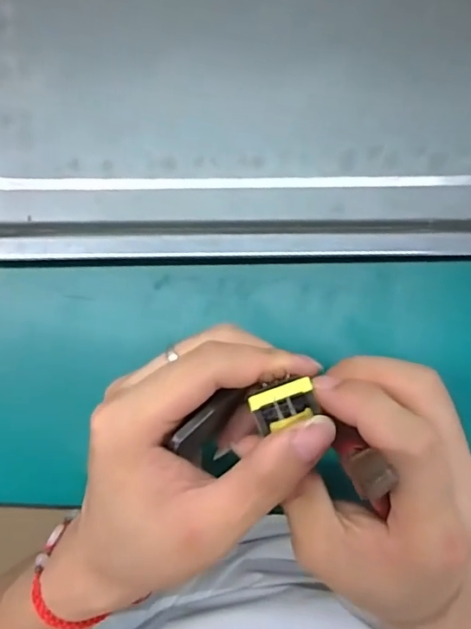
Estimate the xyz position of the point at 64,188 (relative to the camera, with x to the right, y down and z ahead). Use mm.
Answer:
(-93, -68, 294)

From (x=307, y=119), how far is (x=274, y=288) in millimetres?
96

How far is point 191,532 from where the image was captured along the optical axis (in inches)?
7.36

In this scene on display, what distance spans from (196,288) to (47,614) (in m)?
0.177

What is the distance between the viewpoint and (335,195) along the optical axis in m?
0.289

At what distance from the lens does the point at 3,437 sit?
30.9 cm

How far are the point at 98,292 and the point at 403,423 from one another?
187mm

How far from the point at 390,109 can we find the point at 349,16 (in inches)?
2.16

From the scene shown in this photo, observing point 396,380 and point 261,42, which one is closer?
point 396,380

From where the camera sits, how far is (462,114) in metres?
0.295

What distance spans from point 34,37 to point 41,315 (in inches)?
5.99

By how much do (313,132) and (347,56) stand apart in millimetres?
45

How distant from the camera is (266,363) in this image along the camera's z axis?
0.200m

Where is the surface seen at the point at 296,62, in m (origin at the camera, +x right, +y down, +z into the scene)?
(0.034, -0.140, 0.298)

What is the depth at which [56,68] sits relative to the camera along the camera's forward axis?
0.298 metres

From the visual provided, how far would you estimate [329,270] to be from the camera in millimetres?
291

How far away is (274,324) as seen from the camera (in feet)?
0.963

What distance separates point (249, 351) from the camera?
19.8 cm

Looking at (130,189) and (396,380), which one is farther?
(130,189)

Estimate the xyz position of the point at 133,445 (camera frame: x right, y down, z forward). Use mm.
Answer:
(-37, 49, 190)
